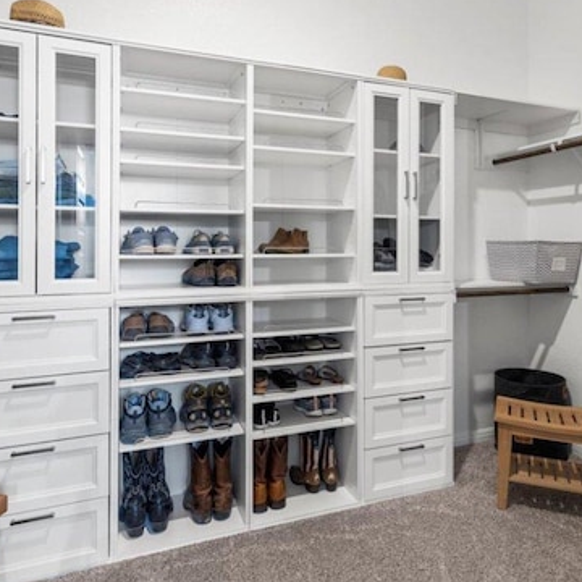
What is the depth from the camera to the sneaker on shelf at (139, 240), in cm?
205.3
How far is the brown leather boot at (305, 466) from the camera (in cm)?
230.5
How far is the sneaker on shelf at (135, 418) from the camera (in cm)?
194.5
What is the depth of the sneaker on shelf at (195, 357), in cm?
210.4
